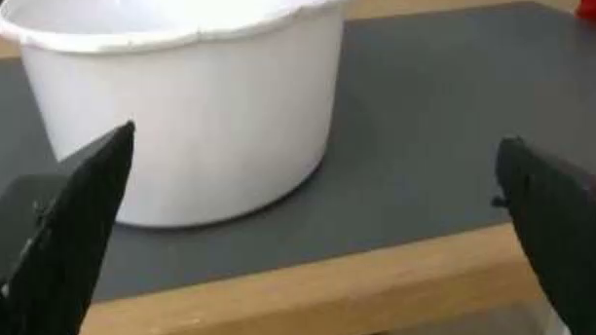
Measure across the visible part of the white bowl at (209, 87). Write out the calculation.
True size ≈ 17.8 cm
Opposite edges: (39, 109), (337, 71)
Size in pixels = √((337 - 39)² + (109 - 71)²) = 300 px
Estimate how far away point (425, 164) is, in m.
0.337
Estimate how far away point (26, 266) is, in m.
0.082
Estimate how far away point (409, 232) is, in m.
0.280
